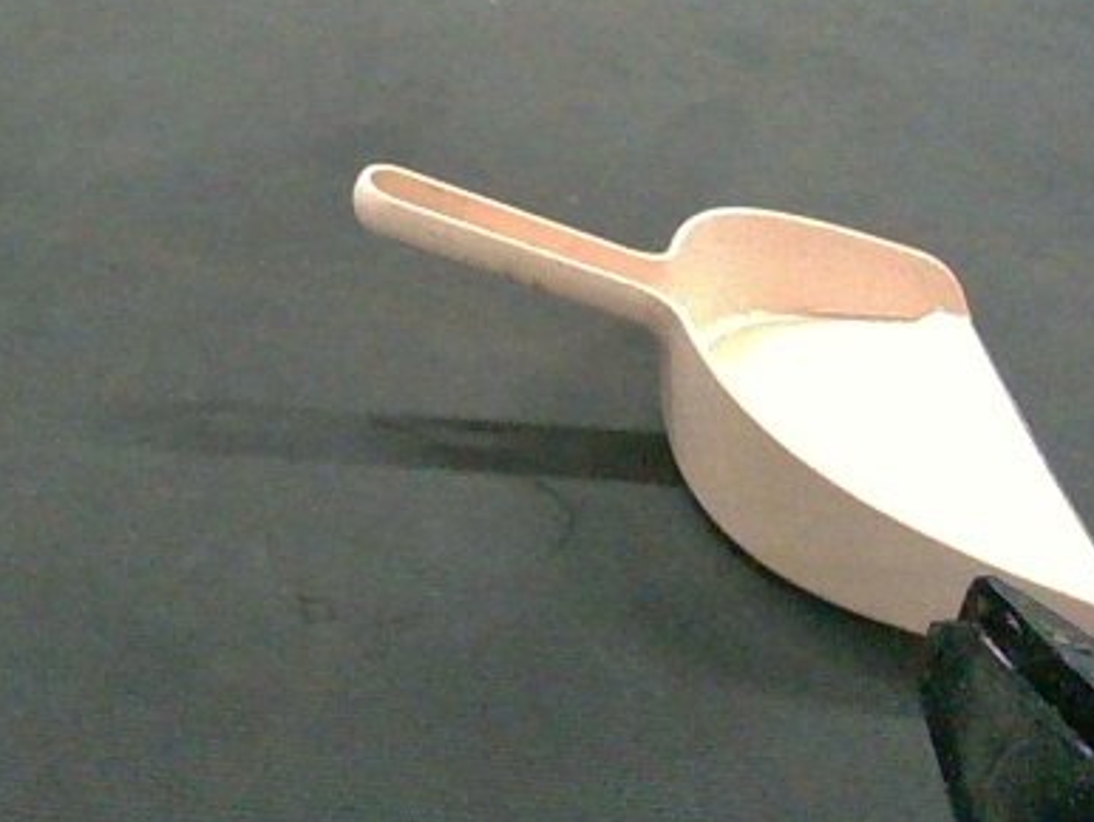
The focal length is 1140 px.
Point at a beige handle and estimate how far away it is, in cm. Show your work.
Location: (401, 205)
Endpoints: (354, 188), (667, 297)
Span in pixels = √((667 − 354)² + (297 − 188)²) = 331 px
Physical span ≈ 12.1 cm
Distance from the camera = focal length × physical span / span in pixels = 1140 × 12.1 / 331 = 41.7 cm
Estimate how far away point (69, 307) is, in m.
0.525
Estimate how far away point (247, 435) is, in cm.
45.0
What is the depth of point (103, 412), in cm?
45.6
